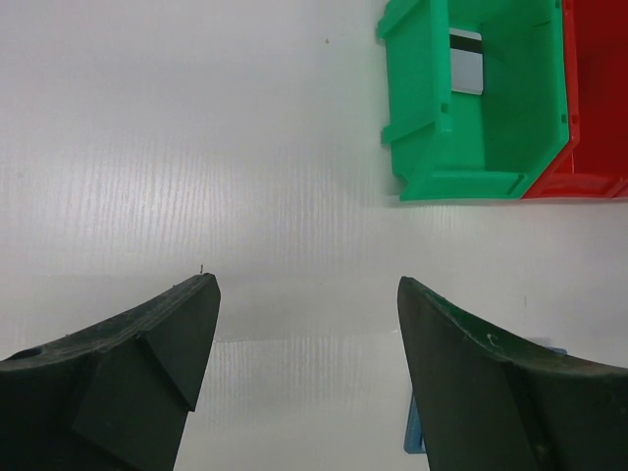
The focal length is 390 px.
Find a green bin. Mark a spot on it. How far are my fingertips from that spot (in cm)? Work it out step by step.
Where the fingertips would meet: pixel (306, 281), depth ≈ 15.0 cm
Green bin: pixel (483, 142), depth ≈ 35.3 cm
Forward = object depth - fingertip depth = 35.3 - 15.0 = 20.3 cm
Right of the fingertips ≈ 15.7 cm
Down from the fingertips ≈ -10.5 cm
Straight-line distance = √(forward² + right² + down²) = √(20.3² + 15.7² + (-10.5)²) = 27.7 cm
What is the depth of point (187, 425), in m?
0.263
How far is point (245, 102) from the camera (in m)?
0.283
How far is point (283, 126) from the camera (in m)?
0.293
